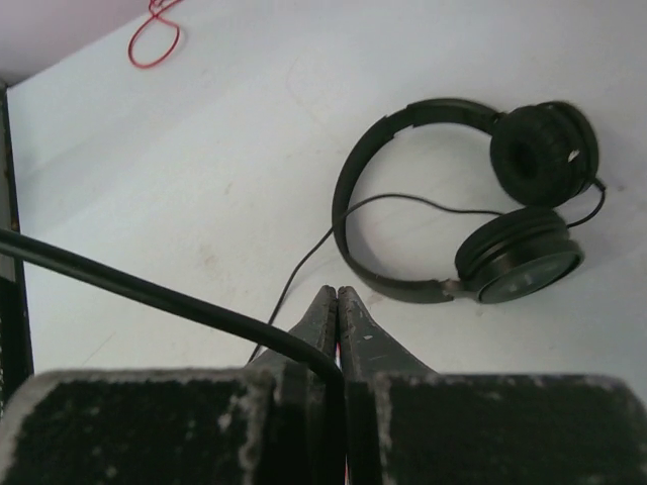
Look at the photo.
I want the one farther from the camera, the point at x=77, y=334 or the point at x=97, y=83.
Out of the point at x=77, y=334 and the point at x=97, y=83, the one further from the camera is the point at x=97, y=83.
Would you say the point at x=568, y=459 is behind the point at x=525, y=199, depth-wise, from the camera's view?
No
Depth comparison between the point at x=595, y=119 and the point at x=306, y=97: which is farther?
Ranking the point at x=595, y=119 and the point at x=306, y=97 by depth, the farther comes out as the point at x=306, y=97.
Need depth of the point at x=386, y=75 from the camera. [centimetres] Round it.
The camera depth at the point at x=386, y=75 is 40 cm.
